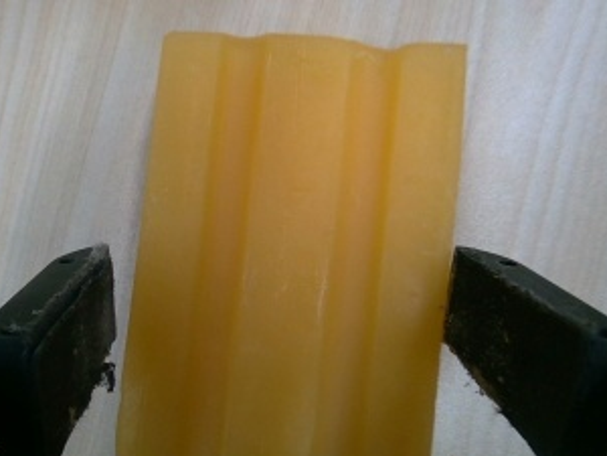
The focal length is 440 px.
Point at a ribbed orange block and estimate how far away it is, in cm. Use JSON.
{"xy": [286, 329], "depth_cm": 9.9}
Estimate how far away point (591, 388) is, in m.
0.06
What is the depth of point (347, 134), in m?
0.10
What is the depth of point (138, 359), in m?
0.09
